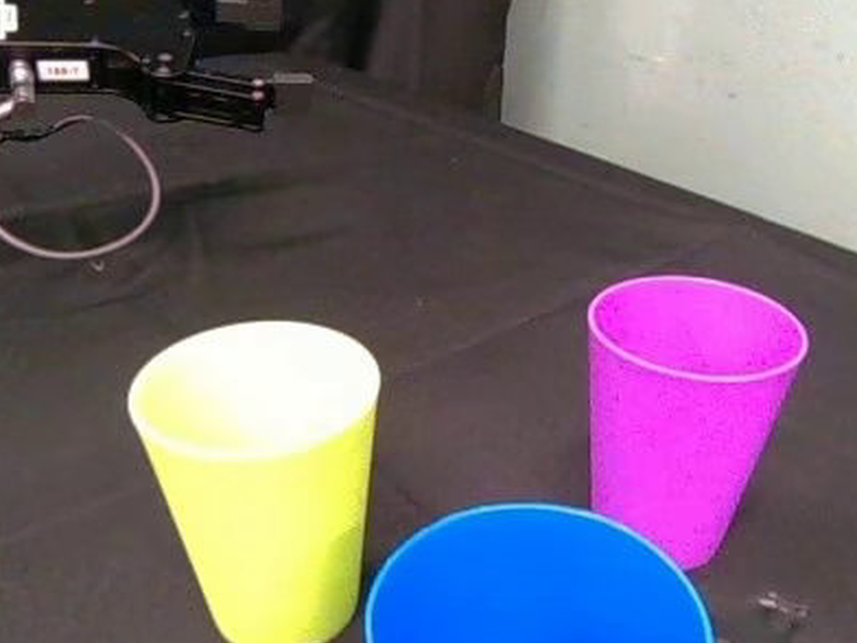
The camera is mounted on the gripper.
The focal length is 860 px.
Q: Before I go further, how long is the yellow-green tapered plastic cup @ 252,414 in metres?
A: roughly 0.093m
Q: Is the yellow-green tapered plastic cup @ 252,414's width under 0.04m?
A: no
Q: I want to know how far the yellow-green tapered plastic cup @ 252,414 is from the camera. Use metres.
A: roughly 0.253m
